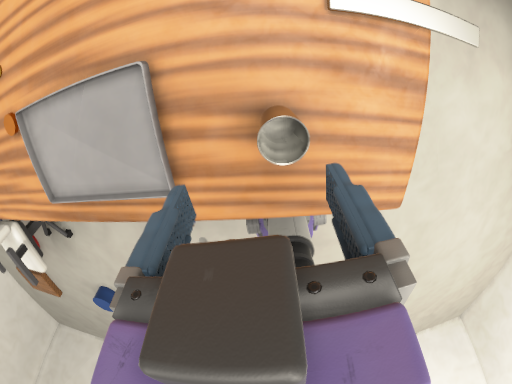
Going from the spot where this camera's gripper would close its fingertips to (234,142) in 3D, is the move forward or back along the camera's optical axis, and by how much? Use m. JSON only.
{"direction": "forward", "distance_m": 0.213}

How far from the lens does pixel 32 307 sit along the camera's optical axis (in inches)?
109.19

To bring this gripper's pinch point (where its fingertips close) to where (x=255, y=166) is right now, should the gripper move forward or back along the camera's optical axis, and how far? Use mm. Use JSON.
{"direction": "forward", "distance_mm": 237}

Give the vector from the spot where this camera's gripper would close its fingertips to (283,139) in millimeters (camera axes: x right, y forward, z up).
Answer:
(43, 199, 82)

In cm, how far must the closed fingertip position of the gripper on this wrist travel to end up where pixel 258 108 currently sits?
22.2

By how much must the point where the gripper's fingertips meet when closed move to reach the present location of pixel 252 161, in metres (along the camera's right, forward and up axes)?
(-0.006, 0.232, 0.051)

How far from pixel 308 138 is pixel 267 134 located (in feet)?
0.304

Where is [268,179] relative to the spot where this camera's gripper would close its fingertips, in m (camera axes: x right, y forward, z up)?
(0.022, 0.251, 0.022)

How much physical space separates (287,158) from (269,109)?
8.0 cm

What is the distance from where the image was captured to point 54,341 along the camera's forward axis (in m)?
2.974

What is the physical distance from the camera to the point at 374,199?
43.2 cm

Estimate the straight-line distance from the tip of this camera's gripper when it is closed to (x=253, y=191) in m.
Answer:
0.265

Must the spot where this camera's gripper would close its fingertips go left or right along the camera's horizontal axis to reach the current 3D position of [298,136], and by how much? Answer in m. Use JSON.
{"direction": "right", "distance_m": 0.061}

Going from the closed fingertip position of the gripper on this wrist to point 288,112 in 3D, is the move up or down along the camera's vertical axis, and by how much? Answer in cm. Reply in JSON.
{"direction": "up", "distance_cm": 10.3}

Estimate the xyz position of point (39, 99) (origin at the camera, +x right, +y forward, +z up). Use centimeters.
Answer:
(-41.4, 28.2, 17.7)

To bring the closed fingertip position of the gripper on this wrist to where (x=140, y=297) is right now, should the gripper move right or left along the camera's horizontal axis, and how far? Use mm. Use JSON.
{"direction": "left", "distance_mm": 41}

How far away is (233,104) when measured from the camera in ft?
1.105

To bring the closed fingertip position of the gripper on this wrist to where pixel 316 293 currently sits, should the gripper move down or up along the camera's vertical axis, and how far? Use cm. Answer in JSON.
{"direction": "down", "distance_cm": 3.0}

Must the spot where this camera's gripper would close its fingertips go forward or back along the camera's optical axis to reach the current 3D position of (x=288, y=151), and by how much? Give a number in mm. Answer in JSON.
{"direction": "forward", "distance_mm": 164}

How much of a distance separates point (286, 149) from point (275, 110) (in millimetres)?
59
